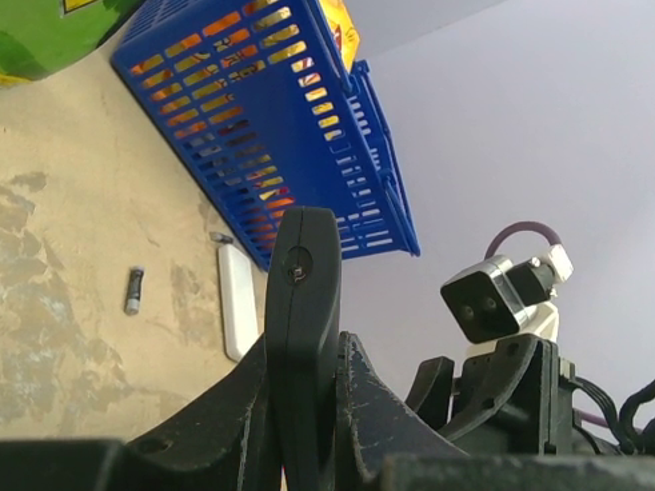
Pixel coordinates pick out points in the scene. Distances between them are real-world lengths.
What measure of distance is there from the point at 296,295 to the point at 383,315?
75.7 centimetres

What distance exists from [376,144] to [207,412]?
77.3 centimetres

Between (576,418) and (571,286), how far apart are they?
21.46 inches

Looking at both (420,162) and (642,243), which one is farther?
(420,162)

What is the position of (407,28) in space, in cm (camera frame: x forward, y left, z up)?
(91.1, -14.0, 37.9)

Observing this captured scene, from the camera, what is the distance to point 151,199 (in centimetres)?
49.6

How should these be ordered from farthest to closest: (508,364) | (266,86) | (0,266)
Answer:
1. (266,86)
2. (0,266)
3. (508,364)

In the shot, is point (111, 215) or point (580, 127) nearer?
point (111, 215)

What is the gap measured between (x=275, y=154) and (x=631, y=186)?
551 mm

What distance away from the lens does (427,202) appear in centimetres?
86.0

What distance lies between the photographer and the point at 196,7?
0.465 metres

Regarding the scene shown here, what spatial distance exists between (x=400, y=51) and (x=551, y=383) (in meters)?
0.826

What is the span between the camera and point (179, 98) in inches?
20.57

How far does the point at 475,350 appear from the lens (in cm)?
30.4

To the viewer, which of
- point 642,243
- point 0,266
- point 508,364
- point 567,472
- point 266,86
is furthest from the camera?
point 642,243

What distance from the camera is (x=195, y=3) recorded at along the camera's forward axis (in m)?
0.467

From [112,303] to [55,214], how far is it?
7.7 centimetres

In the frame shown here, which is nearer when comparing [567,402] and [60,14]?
[567,402]

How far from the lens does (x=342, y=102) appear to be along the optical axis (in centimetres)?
50.5

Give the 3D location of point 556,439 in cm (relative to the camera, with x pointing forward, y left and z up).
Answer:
(22.4, -10.2, -8.6)

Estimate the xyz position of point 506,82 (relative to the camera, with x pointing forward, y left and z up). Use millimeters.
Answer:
(866, -299, 273)

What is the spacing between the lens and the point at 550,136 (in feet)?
2.695

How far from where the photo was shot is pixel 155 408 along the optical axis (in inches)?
15.76
